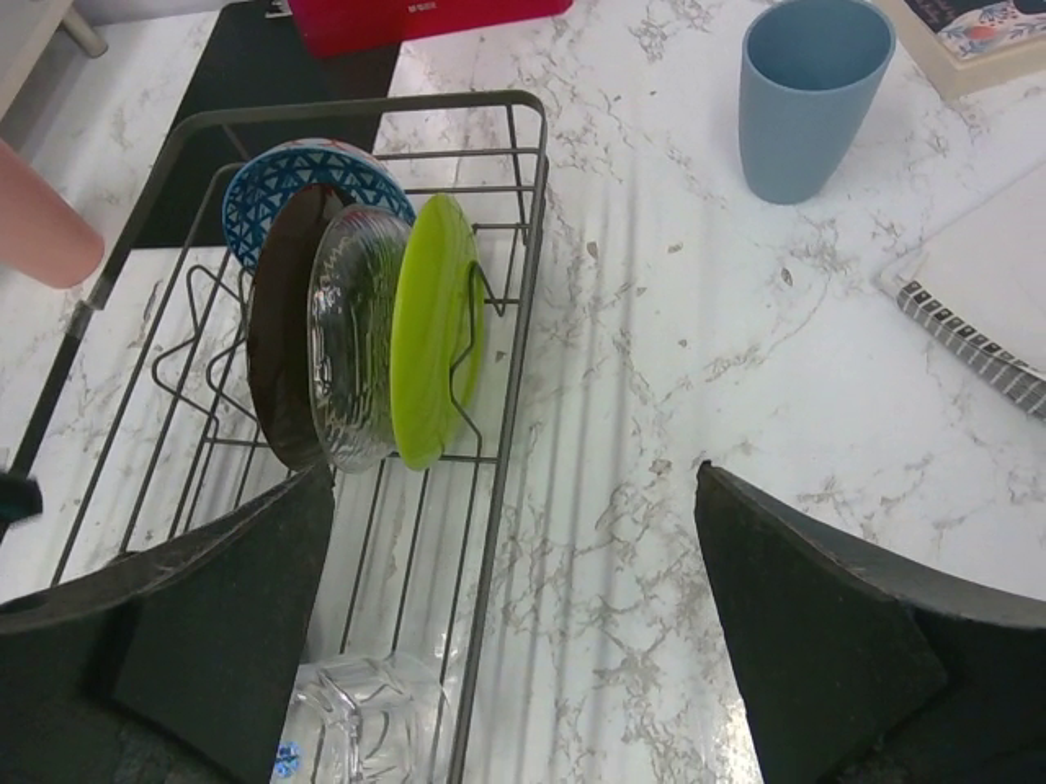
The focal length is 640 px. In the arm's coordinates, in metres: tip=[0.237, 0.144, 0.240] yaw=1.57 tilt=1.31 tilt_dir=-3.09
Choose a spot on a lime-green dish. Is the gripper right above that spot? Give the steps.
Lime-green dish: pixel (433, 330)
Where the gripper would land: (607, 604)
Error right in the picture ≈ -0.061 m
Error up in the picture ≈ 0.110 m
Picture right, in the arm's axes = (cos(yaw), sin(yaw)) = (cos(1.57), sin(1.57)) = (0.001, 1.000)
Picture up, in the arm's axes = (-sin(yaw), cos(yaw)) = (-1.000, 0.001)
Move = error right × picture right + error up × picture up = -0.061 × (0.001, 1.000) + 0.110 × (-1.000, 0.001) = (-0.110, -0.061) m
Target = tip + move = (0.237, 0.144) + (-0.110, -0.061) = (0.127, 0.083) m
Length of the move = √((-0.110)² + (-0.061)²) = 0.126 m
Lined up (within 0.02 m)? 0.126 ≥ 0.02, so no
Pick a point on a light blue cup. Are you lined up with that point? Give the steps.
Light blue cup: pixel (814, 61)
Where the gripper would land: (607, 604)
Error right in the picture ≈ 0.154 m
Error up in the picture ≈ 0.300 m
Picture right, in the arm's axes = (cos(yaw), sin(yaw)) = (cos(1.57), sin(1.57)) = (0.001, 1.000)
Picture up, in the arm's axes = (-sin(yaw), cos(yaw)) = (-1.000, 0.001)
Move = error right × picture right + error up × picture up = 0.154 × (0.001, 1.000) + 0.300 × (-1.000, 0.001) = (-0.300, 0.154) m
Target = tip + move = (0.237, 0.144) + (-0.300, 0.154) = (-0.063, 0.298) m
Length of the move = √((-0.300)² + 0.154²) = 0.337 m
Lined up (within 0.02 m)? 0.337 ≥ 0.02, so no
